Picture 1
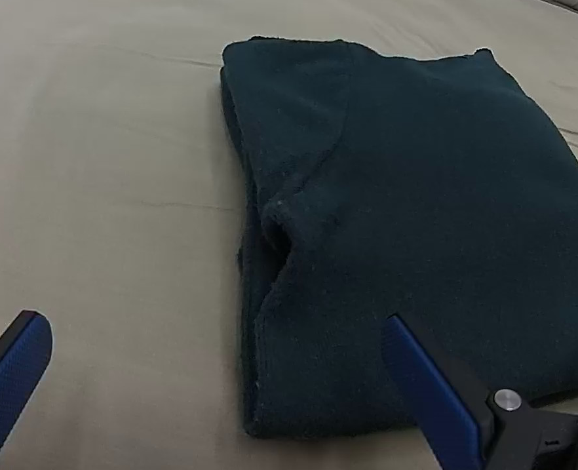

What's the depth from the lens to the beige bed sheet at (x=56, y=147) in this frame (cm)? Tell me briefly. 21.0 cm from the camera.
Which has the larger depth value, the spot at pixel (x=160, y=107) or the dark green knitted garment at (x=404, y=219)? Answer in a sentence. The farther one is the spot at pixel (x=160, y=107).
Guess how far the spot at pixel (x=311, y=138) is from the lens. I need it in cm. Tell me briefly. Somewhere near 19.9 cm.
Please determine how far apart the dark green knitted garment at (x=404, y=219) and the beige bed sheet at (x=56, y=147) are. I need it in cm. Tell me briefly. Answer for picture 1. Somewhere around 19.9 cm.
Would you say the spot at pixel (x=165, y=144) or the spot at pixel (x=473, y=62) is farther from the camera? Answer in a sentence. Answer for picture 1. The spot at pixel (x=473, y=62) is further.
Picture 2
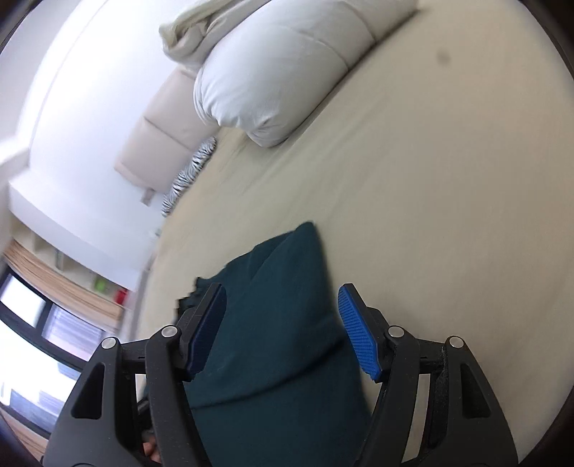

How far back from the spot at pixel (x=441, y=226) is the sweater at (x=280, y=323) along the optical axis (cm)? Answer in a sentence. That's about 7.9 cm.
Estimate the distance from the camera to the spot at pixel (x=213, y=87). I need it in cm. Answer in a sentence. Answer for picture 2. The depth is 41.3 cm.
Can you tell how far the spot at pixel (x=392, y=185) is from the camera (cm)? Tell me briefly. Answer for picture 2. Looks like 21.1 cm.
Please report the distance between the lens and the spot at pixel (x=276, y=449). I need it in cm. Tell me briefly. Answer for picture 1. Close to 14.4 cm.
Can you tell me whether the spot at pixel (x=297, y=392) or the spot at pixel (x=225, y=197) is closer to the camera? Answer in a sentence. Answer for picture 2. The spot at pixel (x=297, y=392) sits closer.
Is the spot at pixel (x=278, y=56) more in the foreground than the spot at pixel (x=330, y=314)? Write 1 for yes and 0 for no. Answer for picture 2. 0
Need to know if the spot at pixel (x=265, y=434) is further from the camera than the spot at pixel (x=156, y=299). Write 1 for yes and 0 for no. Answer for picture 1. 0
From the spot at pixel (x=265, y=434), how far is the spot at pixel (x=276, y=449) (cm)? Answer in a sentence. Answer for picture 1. I get 1.1 cm.
